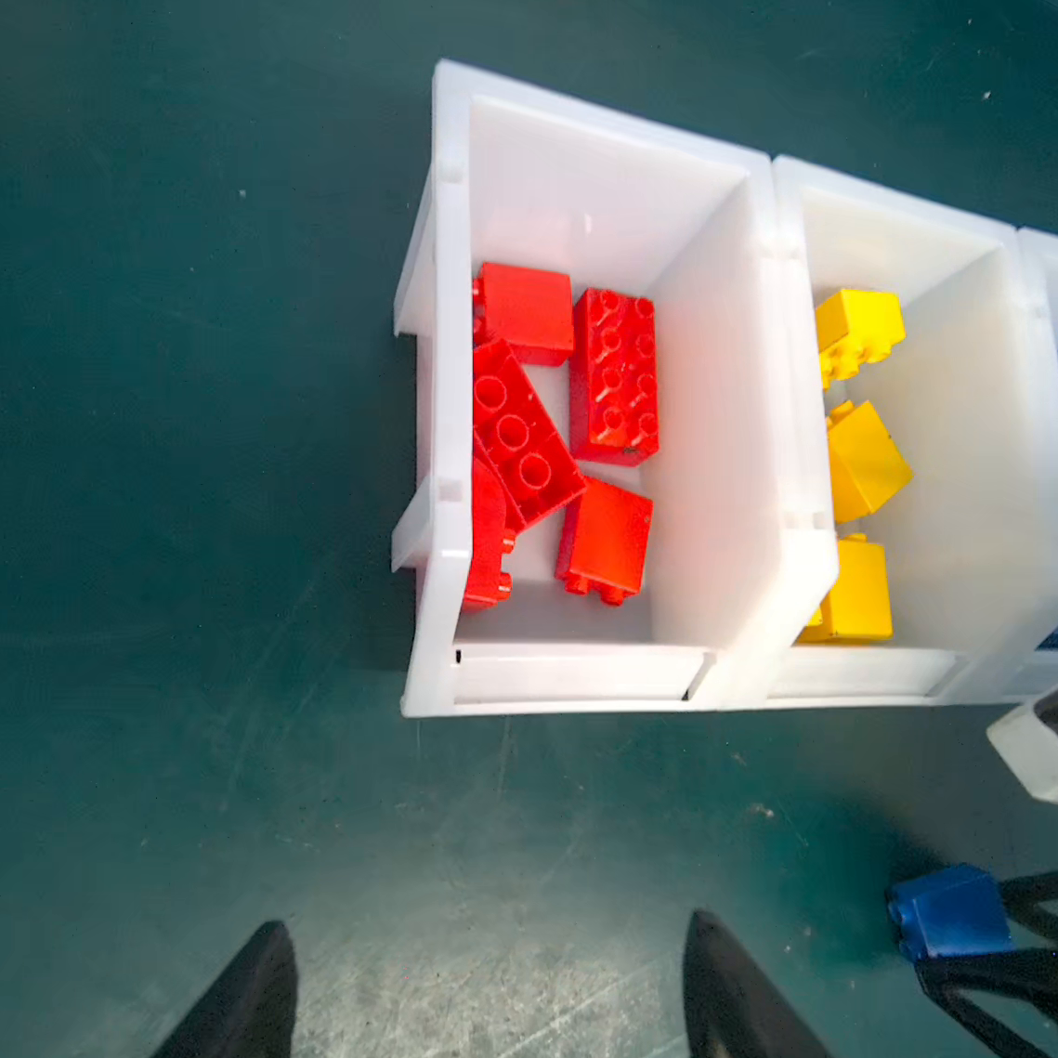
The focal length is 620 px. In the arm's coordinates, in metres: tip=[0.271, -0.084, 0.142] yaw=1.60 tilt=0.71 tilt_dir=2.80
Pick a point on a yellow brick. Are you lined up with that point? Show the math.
Yellow brick: at (872, 471)
Where the gripper would land if lowered vertically: (368, 798)
Gap right in the picture ≈ 0.211 m
Gap up in the picture ≈ 0.122 m
Picture right, in the arm's axes = (cos(yaw), sin(yaw)) = (cos(1.60), sin(1.60)) = (-0.029, 1.000)
Picture up, in the arm's axes = (-sin(yaw), cos(yaw)) = (-1.000, -0.029)
Move = gap right × picture right + gap up × picture up = 0.211 × (-0.029, 1.000) + 0.122 × (-1.000, -0.029) = (-0.128, 0.207) m
Goal = tip + move = (0.271, -0.084) + (-0.128, 0.207) = (0.143, 0.123) m
Length of the move = √((-0.128)² + 0.207²) = 0.243 m
Lined up (within 0.02 m)? 0.243 ≥ 0.02, so no
